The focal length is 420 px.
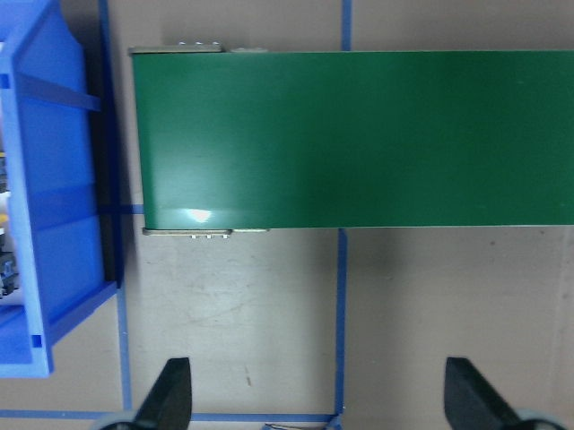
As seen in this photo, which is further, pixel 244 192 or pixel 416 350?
pixel 416 350

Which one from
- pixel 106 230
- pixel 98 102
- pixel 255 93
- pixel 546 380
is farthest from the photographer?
pixel 546 380

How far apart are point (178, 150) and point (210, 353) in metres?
0.241

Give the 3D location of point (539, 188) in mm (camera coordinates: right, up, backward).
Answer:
(222, 24, -379)

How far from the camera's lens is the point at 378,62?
0.362m

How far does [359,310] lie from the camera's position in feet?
1.540

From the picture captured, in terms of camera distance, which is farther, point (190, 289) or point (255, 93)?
point (190, 289)

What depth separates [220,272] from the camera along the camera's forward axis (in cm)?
46.2

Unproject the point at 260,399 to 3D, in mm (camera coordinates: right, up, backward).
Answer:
(-39, -214, -488)

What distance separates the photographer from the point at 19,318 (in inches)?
15.90

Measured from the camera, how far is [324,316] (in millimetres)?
471

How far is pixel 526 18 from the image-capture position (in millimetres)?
409

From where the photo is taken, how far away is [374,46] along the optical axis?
417mm

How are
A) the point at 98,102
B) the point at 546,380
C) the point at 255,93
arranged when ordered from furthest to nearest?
1. the point at 546,380
2. the point at 98,102
3. the point at 255,93

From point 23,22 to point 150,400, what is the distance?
328 mm

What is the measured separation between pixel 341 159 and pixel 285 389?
280mm

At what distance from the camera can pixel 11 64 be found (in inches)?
11.54

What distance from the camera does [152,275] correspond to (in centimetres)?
46.3

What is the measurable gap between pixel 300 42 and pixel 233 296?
277 millimetres

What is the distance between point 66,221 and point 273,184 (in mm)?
193

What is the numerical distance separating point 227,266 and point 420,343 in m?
0.235

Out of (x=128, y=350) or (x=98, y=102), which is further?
(x=128, y=350)

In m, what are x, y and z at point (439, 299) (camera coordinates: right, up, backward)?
(0.162, -0.094, -0.467)
